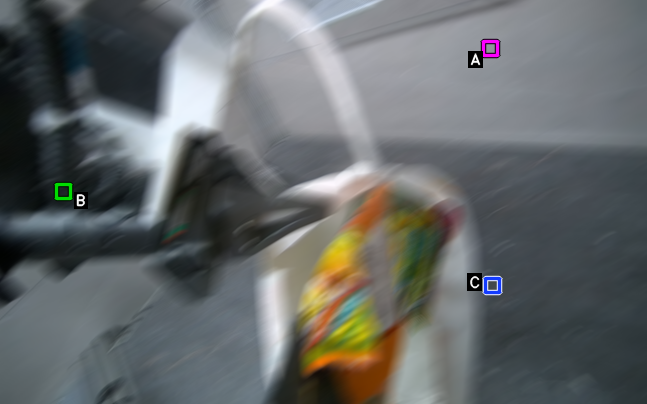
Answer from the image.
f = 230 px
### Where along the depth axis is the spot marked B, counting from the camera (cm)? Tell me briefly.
10.2 cm.

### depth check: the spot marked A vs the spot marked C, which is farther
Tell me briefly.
The spot marked A is more distant.

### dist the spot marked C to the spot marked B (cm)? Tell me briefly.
I get 42.9 cm.

